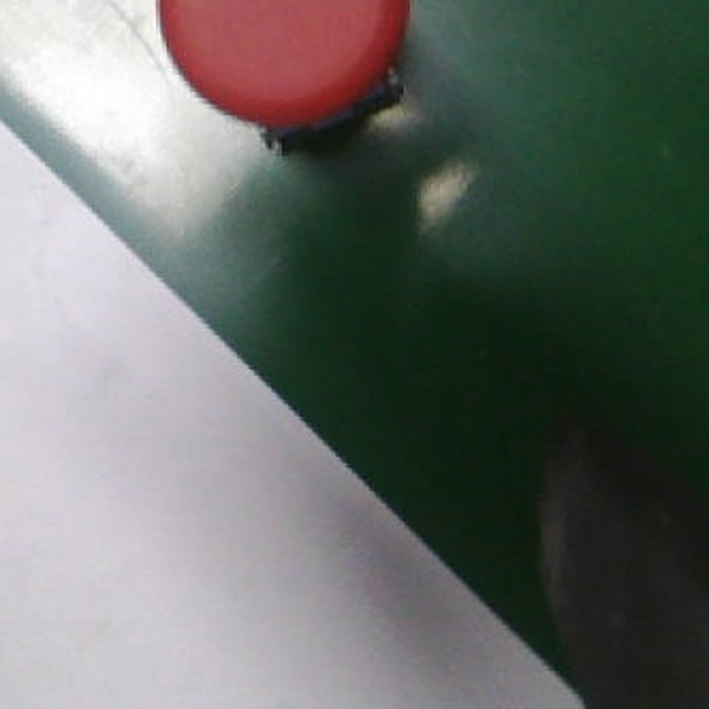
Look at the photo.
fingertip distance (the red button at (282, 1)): 6.5 cm
